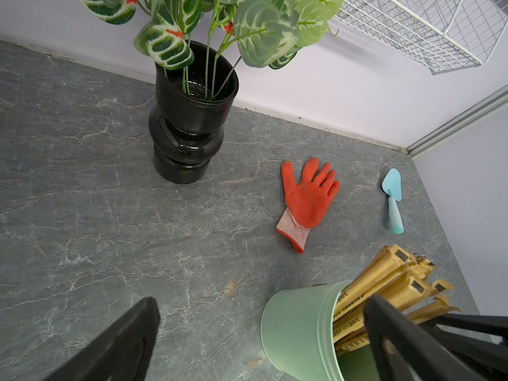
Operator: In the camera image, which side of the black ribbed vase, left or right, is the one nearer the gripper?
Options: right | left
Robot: right
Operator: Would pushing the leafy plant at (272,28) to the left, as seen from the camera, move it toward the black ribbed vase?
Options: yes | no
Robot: yes
